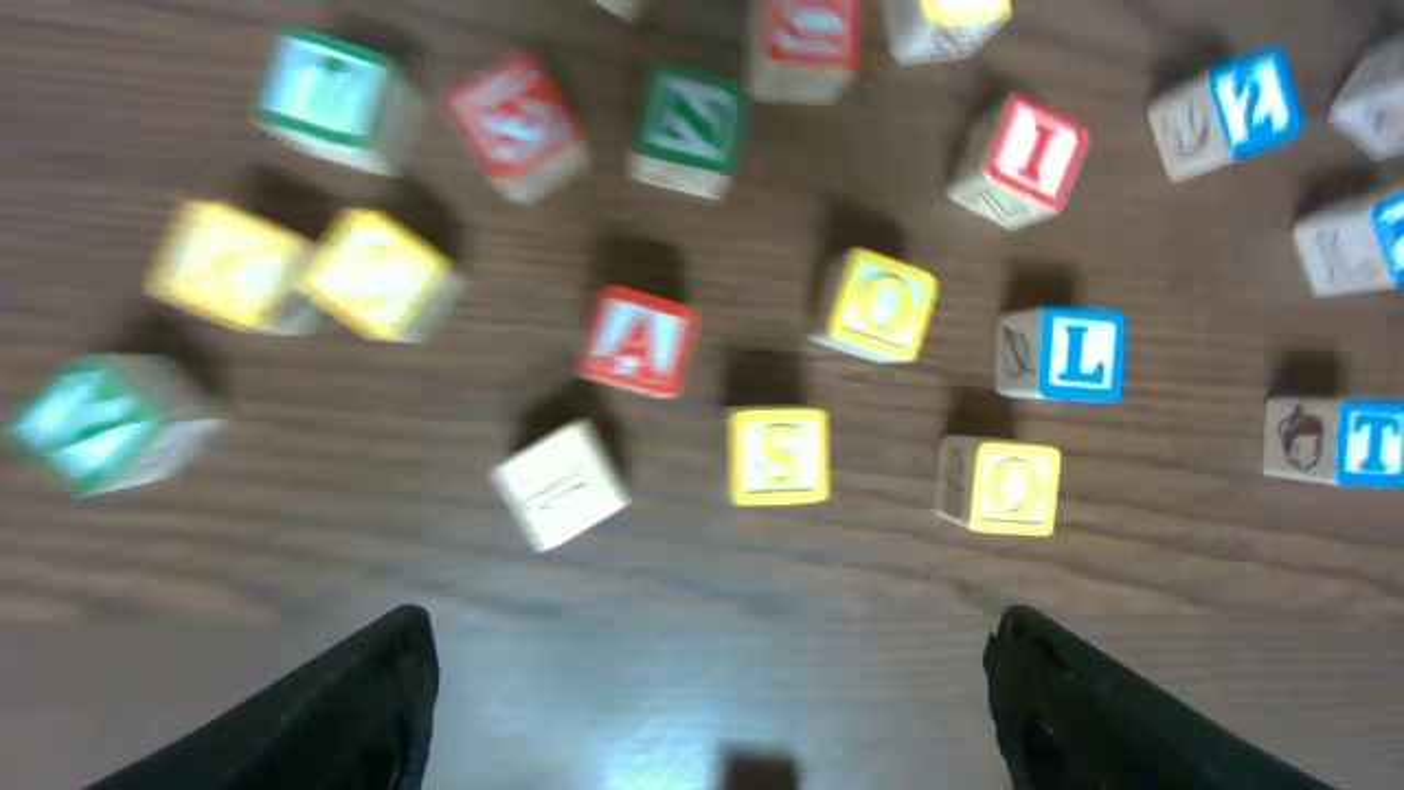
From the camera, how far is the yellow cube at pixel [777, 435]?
roughly 0.227 metres

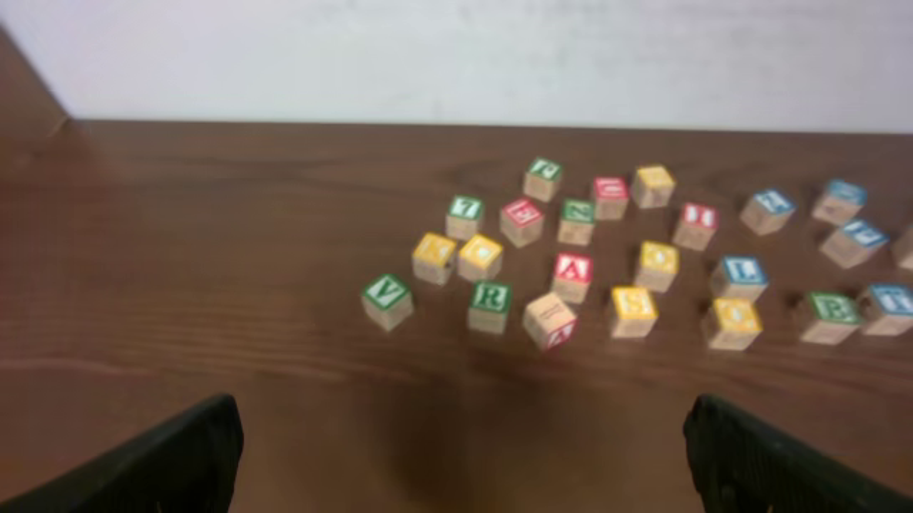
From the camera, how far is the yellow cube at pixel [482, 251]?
roughly 0.411 metres

